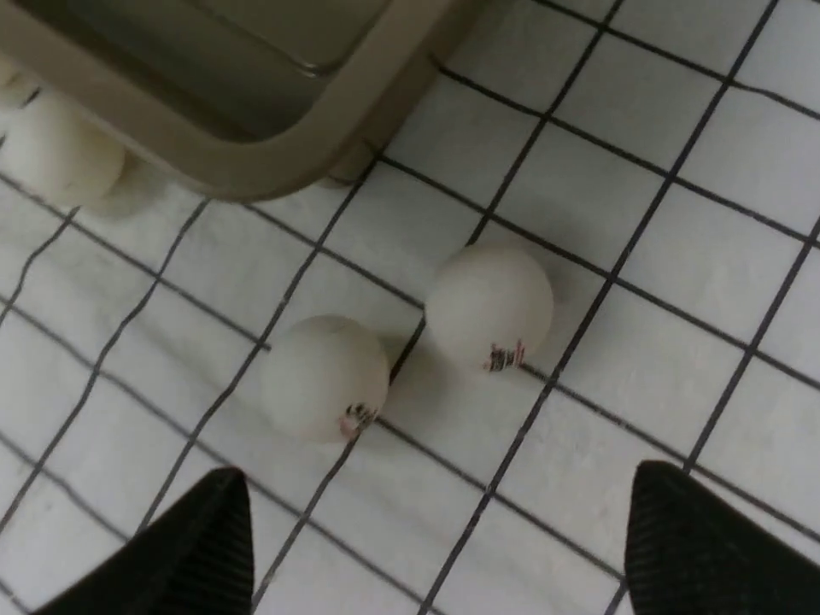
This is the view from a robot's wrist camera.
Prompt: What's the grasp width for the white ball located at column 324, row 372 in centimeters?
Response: 4 cm

